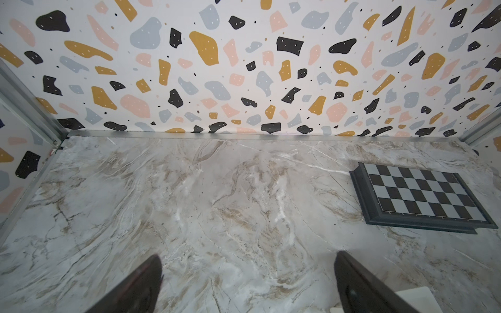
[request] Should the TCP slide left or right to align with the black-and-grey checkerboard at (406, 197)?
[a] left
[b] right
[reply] [b]
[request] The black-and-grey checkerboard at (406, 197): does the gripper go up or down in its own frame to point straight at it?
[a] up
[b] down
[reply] [b]
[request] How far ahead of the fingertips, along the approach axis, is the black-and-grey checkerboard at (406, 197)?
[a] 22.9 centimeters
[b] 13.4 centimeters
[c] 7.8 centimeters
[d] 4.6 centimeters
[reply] [a]
